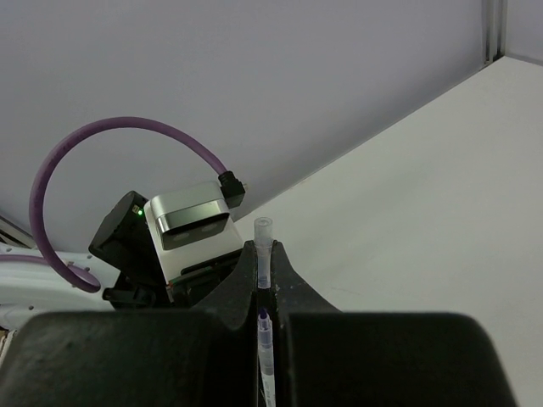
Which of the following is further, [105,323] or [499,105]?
[499,105]

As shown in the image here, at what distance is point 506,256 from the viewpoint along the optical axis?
1.402ft

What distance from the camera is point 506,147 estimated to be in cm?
53.2

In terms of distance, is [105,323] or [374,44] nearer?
[105,323]

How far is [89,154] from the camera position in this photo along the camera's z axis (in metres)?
0.59

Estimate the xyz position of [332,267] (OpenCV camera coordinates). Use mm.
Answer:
(99, 101, 531)

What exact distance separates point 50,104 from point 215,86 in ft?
0.87

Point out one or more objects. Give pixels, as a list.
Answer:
- small clear pen cap [264, 244]

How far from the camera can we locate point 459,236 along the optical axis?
0.47m

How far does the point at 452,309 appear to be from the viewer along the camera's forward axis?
1.361 ft

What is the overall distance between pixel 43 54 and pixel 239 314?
0.58 metres

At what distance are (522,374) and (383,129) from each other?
1.776 ft

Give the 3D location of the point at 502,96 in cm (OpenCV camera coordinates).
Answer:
(43.2, -20.1, 61.0)

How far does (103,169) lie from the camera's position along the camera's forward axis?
0.61m

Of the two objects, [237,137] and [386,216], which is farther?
[237,137]

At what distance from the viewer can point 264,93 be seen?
62.5cm

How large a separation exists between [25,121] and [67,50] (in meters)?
0.14

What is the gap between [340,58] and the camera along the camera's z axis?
24.84 inches
